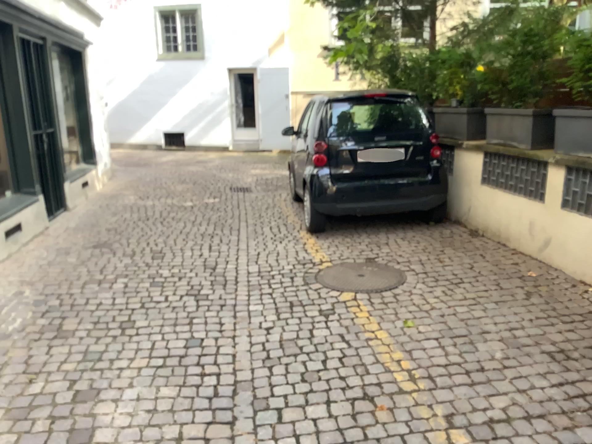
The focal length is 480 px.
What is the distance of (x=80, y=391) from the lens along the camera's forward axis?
7.80ft

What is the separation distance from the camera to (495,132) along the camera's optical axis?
475 centimetres

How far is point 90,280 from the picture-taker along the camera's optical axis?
3.83m

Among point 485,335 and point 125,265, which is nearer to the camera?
point 485,335

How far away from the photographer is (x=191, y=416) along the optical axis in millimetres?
2209

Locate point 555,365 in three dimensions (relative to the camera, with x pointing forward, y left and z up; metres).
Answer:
(2.51, -1.37, -0.74)

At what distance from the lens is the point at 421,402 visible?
2.26 m

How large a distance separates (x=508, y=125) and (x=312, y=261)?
2265mm

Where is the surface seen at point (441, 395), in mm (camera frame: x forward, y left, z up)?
(2311, -720, -828)

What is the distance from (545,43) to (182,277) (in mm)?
3732

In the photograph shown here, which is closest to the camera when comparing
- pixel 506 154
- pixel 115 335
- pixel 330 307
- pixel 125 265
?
pixel 115 335

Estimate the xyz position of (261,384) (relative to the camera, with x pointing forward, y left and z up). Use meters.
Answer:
(2.47, 0.15, -0.83)

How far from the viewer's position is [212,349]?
2.82 metres

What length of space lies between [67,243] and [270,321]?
2733 millimetres

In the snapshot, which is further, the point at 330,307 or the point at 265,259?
the point at 265,259

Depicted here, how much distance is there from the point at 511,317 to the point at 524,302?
0.27 metres

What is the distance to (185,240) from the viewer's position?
4.96 meters

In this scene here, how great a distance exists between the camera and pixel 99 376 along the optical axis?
2502 millimetres

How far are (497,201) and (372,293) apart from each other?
1.95m

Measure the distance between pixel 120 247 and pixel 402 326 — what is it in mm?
2911

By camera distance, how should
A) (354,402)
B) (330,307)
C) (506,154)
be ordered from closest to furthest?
(354,402) < (330,307) < (506,154)

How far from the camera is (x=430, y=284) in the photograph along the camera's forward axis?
12.1 ft

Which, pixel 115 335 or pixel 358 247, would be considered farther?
pixel 358 247
